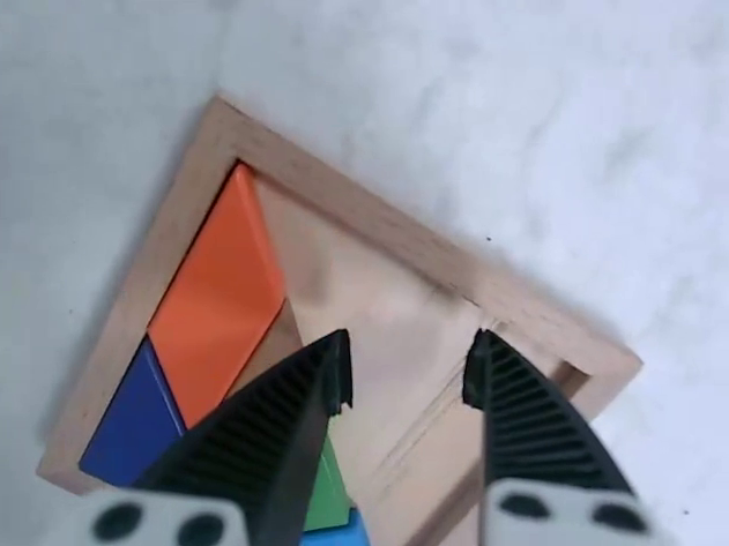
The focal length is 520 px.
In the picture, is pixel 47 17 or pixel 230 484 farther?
pixel 47 17

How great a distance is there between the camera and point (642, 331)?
0.139 metres

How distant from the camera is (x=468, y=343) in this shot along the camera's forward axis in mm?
142

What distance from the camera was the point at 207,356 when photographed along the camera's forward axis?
14.0 cm

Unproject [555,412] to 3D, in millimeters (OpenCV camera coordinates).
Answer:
(35, 25, 95)

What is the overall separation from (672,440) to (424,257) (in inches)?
3.76

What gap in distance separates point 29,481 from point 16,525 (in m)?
0.020

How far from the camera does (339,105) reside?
0.120m

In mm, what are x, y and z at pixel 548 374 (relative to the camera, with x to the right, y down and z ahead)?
(51, 28, 144)

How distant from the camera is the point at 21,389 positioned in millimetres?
148

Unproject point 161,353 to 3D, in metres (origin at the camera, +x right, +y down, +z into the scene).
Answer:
(-0.054, 0.022, 0.140)

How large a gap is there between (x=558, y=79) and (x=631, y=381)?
8.4 centimetres

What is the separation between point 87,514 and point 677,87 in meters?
0.140

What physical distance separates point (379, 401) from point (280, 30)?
3.89 inches

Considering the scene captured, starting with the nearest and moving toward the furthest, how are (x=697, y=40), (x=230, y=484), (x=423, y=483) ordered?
(x=230, y=484), (x=697, y=40), (x=423, y=483)

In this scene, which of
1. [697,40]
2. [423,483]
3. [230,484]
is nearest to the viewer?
[230,484]

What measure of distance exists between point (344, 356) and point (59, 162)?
0.082m

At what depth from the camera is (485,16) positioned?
113mm

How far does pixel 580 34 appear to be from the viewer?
0.373 feet

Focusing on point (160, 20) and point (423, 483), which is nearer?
point (160, 20)

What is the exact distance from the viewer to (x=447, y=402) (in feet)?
0.489

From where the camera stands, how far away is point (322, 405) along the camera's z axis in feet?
0.378
